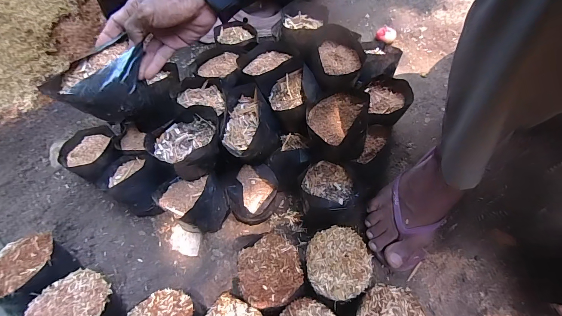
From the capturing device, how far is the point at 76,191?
2.033 feet

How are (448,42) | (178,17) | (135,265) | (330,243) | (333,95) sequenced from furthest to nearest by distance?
(448,42) > (135,265) > (333,95) > (330,243) > (178,17)

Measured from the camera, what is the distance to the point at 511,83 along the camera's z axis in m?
0.24

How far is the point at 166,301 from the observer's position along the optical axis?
40.7 centimetres

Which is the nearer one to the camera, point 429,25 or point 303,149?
point 303,149

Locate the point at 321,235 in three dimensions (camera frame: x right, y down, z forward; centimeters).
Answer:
(5.8, 11.0, 42.7)

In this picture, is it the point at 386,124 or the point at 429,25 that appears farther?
the point at 429,25

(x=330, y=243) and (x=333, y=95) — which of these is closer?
(x=330, y=243)

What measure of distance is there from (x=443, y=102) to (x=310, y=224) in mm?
373

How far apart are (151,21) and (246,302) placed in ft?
1.22

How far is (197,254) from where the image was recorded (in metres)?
0.53

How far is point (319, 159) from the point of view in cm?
50.2

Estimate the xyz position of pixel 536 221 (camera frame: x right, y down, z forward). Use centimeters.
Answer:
(42.8, 10.6, 50.5)

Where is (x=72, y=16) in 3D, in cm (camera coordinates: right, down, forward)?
(-58.2, -39.4, 84.0)

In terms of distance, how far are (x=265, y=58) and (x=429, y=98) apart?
13.89 inches

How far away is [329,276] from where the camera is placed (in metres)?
0.39

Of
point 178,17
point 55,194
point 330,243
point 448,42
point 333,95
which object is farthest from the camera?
point 448,42

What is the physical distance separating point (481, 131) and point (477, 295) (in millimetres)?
316

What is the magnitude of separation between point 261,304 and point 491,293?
361 mm

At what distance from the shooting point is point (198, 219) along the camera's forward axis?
0.48 metres

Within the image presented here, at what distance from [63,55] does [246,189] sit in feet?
2.35

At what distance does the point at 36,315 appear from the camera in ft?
1.27

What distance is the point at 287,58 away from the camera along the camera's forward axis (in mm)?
550
